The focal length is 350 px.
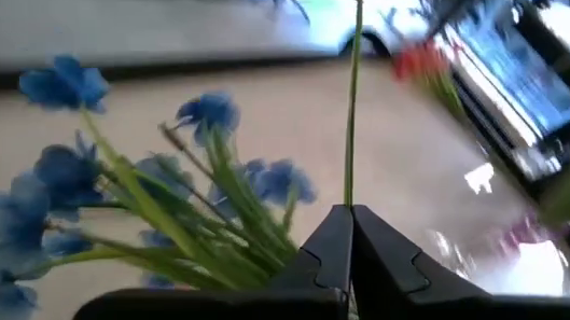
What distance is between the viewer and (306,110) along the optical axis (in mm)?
495

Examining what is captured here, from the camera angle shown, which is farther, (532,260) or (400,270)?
(532,260)

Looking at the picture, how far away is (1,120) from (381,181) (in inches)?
16.67

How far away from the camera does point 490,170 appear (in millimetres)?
637

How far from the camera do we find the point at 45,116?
0.332 metres

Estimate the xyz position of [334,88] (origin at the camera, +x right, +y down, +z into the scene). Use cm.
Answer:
(8.0, -11.4, 55.4)

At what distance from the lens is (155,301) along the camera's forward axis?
1.41 inches

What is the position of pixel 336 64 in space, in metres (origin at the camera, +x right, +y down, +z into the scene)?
(0.089, -0.164, 0.592)

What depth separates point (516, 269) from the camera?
516 millimetres

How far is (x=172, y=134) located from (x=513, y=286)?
1.699 feet

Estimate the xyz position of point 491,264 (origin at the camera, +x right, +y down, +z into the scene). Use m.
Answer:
(0.308, 0.155, 0.497)

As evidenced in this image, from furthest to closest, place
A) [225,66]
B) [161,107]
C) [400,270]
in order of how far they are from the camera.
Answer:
[225,66] > [161,107] > [400,270]

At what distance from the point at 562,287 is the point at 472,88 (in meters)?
0.430

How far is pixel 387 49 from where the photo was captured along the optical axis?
66.4 centimetres

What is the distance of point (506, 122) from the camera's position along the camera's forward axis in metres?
0.742

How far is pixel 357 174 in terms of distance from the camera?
1.554 feet

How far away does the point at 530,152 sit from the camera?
706 millimetres

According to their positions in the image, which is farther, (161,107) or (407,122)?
(407,122)

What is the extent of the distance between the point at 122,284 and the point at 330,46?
1.605ft

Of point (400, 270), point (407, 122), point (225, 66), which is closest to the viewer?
point (400, 270)

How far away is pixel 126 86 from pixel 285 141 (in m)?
0.189

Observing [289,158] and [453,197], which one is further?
[453,197]

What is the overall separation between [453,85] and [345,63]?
0.261m
